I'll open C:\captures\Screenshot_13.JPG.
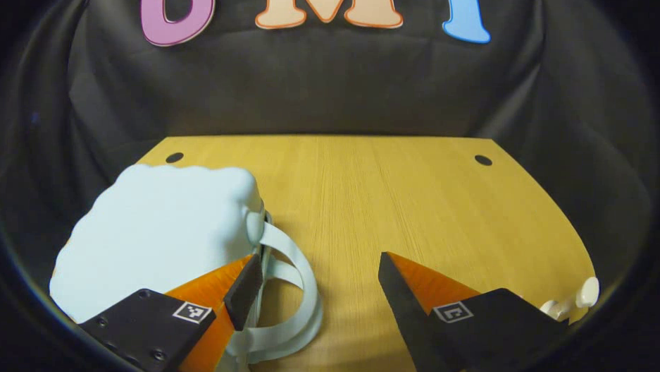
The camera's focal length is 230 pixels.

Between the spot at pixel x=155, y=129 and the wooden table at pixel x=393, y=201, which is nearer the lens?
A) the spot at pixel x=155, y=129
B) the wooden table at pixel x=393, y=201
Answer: B
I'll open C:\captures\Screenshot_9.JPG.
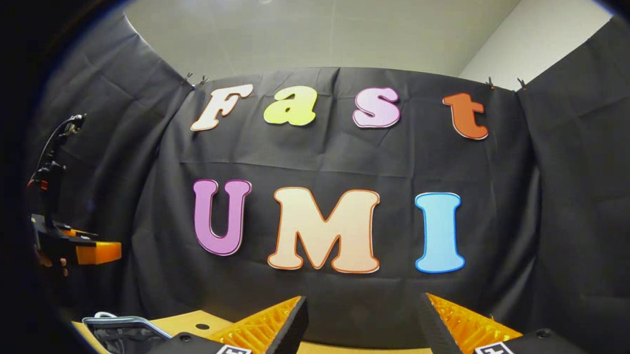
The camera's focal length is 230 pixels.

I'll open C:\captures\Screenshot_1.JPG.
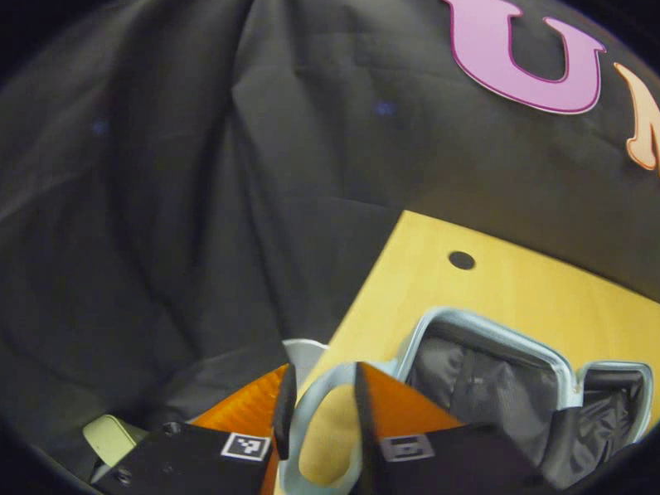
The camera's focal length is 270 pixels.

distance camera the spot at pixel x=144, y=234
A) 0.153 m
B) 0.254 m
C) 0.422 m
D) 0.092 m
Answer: C
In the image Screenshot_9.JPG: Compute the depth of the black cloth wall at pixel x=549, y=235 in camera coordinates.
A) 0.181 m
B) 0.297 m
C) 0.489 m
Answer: C
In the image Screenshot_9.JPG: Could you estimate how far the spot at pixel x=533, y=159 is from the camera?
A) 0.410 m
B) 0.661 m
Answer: B
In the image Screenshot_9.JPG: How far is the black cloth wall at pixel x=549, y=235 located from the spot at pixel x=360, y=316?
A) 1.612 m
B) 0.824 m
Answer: B
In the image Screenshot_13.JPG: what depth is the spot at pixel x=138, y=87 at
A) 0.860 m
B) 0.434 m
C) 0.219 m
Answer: B
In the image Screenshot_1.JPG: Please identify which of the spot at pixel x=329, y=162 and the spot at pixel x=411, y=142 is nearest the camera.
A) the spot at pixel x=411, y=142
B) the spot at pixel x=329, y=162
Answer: A
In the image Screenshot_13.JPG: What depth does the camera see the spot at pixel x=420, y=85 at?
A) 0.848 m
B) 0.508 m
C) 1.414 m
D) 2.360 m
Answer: B
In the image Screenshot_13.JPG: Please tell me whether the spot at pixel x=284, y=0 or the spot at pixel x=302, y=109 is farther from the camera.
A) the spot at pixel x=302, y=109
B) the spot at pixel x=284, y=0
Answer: A
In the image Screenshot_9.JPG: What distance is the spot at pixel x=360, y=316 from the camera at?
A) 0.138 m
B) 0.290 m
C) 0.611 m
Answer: C
